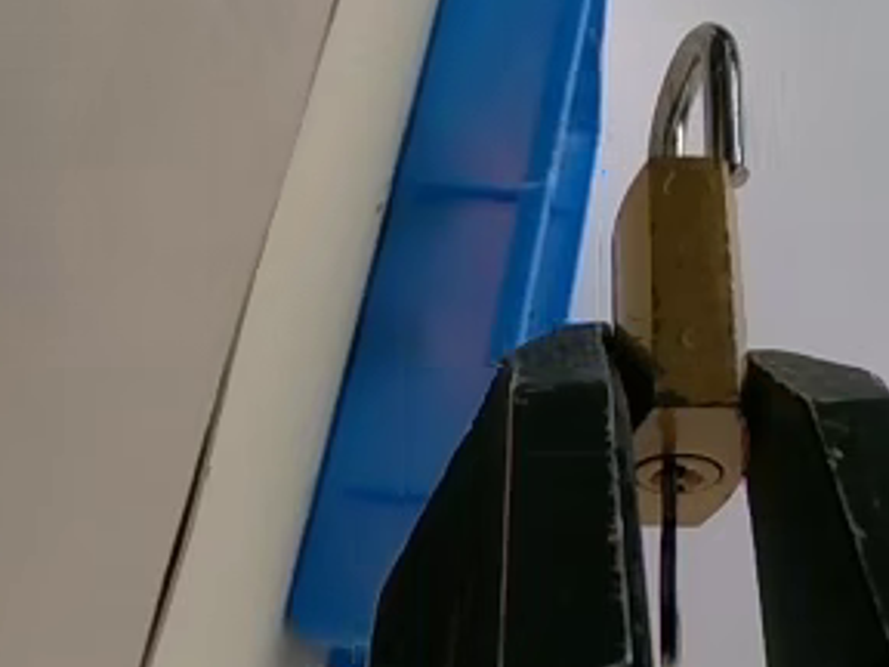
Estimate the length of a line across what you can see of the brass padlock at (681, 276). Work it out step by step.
True size ≈ 1.1 cm
Endpoints: (615, 276), (739, 276)
Size in pixels = 739 - 615 = 124 px
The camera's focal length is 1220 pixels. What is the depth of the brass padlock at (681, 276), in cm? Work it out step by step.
Distance from the camera = focal length · true size / size in pixels = 1220 · 1.1 / 124 = 10.8 cm
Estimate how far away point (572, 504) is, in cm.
7.3
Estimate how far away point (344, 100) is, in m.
0.363
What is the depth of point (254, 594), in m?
0.348
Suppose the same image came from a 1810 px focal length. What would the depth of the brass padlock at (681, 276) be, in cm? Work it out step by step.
Distance from the camera = focal length · true size / size in pixels = 1810 · 1.1 / 124 = 16.1 cm
